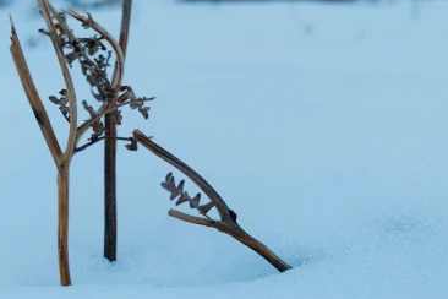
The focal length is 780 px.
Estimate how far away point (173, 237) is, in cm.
68.8
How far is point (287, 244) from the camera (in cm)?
66.3
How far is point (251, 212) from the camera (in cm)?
71.5
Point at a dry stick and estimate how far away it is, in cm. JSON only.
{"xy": [112, 121], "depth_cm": 61.9}
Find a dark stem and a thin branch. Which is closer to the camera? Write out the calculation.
Dark stem: pixel (110, 189), depth ≈ 63.1 cm
Thin branch: pixel (45, 12), depth ≈ 55.2 cm
Comparison: 55.2 < 63.1
Closer: thin branch
